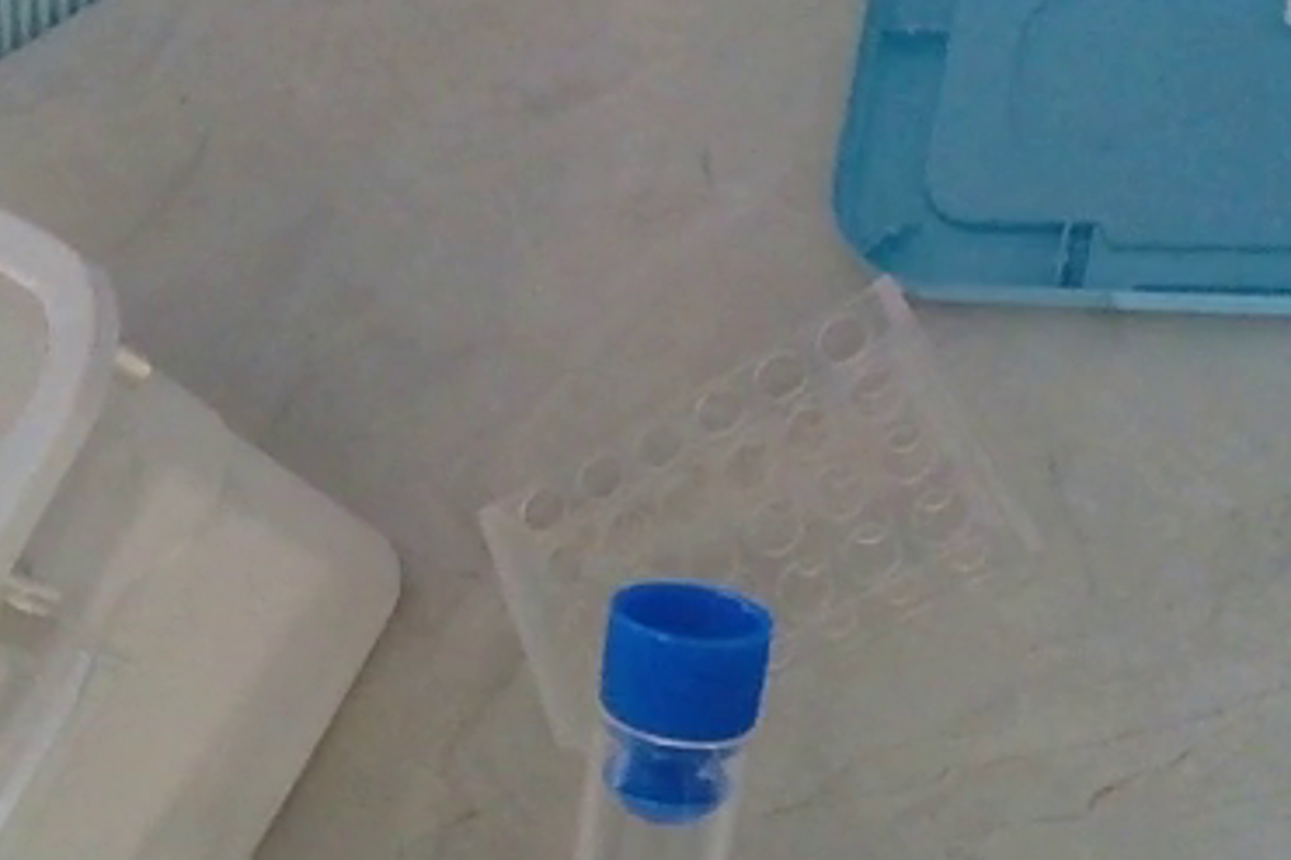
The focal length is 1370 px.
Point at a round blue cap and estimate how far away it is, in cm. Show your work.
Location: (690, 642)
Opposite edges: (603, 650), (765, 673)
Size in the image = √((765 − 603)² + (673 − 650)²) = 164 px
True size ≈ 1.5 cm
Distance from the camera = focal length × true size ÷ size in the image = 1370 × 1.5 ÷ 164 = 12.5 cm
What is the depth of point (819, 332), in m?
0.394
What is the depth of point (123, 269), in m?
0.565
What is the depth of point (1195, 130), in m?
0.363
